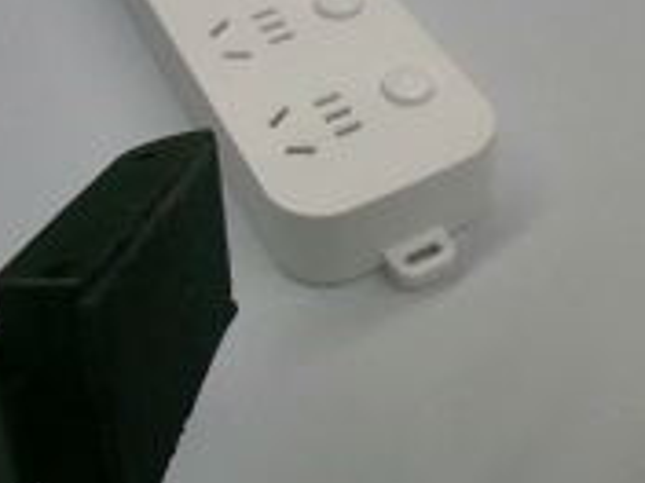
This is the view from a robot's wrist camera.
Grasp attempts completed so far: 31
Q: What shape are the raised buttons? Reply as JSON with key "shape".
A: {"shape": "round"}
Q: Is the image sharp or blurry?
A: The image is somewhat blurry and low in detail.
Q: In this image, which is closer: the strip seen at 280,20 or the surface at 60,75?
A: The strip seen at 280,20
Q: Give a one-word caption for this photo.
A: Electronics
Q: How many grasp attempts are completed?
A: 31 grasp attempts have been completed so far.
